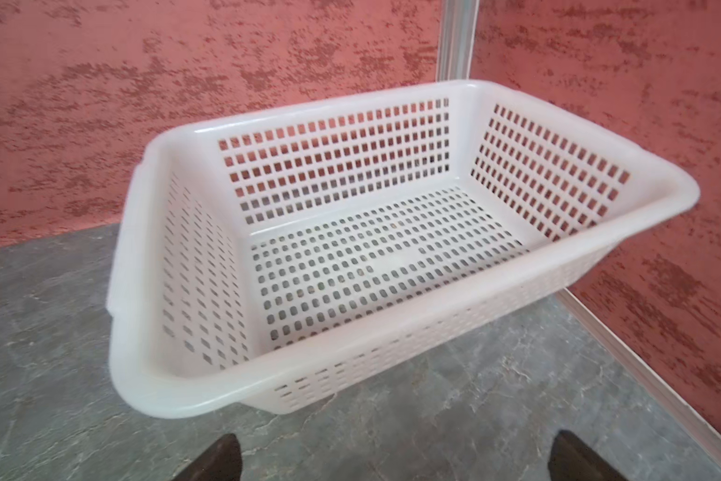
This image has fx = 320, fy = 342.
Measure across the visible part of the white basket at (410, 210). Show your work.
Physical size ≈ 34.0 cm
Edge pixels: (109, 292), (696, 185)
Apparent size = √((696 − 109)² + (292 − 185)²) = 597 px
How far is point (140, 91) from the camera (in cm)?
32.3
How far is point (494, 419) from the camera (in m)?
0.211
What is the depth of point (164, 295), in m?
0.160
